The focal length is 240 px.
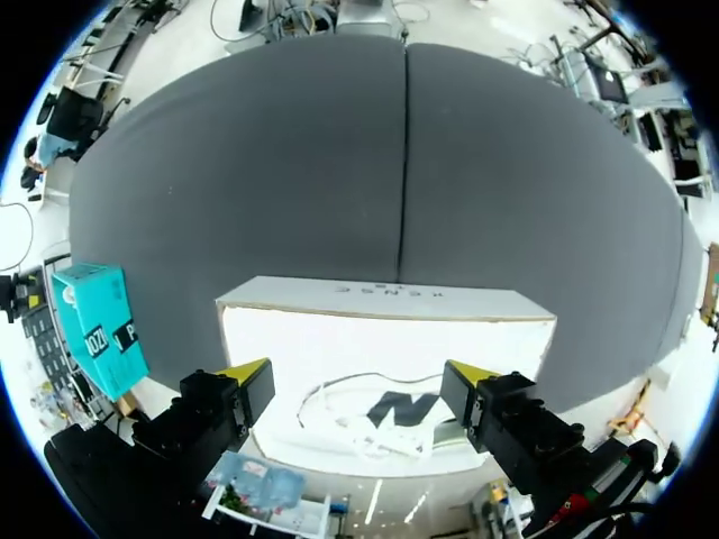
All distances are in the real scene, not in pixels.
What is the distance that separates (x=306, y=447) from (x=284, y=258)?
0.277 m

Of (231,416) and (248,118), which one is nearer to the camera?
(231,416)

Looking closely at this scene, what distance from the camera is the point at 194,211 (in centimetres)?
29.7

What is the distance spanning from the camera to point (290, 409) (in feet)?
0.843

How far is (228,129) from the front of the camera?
0.267 meters

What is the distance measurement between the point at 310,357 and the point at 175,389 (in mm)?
468

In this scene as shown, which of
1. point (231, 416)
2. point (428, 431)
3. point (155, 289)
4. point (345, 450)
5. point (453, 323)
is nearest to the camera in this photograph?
point (231, 416)

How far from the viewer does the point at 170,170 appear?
28.3 cm

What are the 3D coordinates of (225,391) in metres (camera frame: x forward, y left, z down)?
(0.068, 0.048, 0.041)

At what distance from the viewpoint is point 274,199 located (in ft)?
0.944

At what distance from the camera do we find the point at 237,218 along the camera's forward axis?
296 mm

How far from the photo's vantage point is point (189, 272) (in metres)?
0.320

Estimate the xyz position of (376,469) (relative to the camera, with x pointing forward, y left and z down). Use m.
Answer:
(0.278, -0.027, 0.304)

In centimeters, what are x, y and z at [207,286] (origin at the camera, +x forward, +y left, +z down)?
(32.3, 24.4, 1.8)

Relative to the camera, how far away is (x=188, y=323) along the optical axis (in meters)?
0.344

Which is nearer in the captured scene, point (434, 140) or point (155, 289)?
point (434, 140)

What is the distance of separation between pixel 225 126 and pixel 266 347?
1.063 feet

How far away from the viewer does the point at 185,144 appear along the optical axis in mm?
273

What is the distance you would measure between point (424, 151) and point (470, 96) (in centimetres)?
12.4

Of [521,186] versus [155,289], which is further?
[155,289]

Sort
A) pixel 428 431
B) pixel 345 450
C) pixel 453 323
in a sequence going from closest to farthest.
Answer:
1. pixel 453 323
2. pixel 428 431
3. pixel 345 450

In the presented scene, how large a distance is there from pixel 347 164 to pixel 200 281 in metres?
0.288
